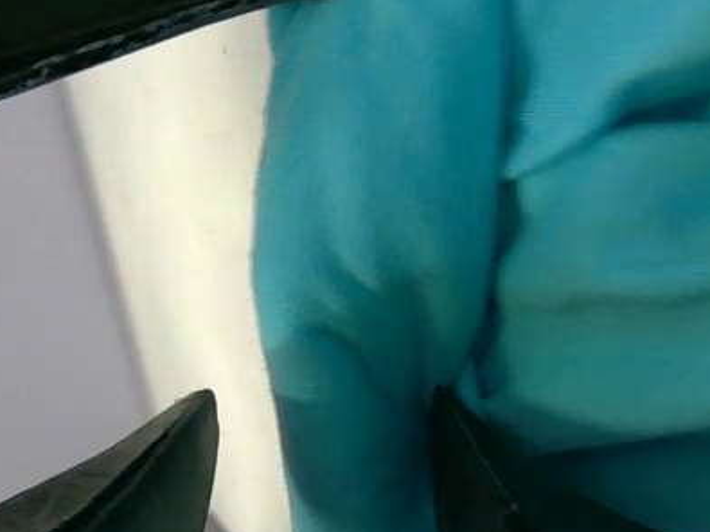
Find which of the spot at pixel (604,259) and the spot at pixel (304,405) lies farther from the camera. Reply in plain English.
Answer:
The spot at pixel (304,405) is farther.
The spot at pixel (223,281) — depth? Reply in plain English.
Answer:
About 30.6 centimeters from the camera.
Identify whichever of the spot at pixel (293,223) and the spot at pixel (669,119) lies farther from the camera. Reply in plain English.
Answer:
The farther one is the spot at pixel (293,223).
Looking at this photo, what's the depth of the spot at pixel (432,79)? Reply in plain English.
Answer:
The spot at pixel (432,79) sits about 11.3 centimeters away.
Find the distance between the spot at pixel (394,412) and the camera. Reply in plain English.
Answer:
Close to 13.0 centimeters.
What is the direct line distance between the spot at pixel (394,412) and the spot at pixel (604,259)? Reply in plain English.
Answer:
Best guess: 4.9 centimeters.
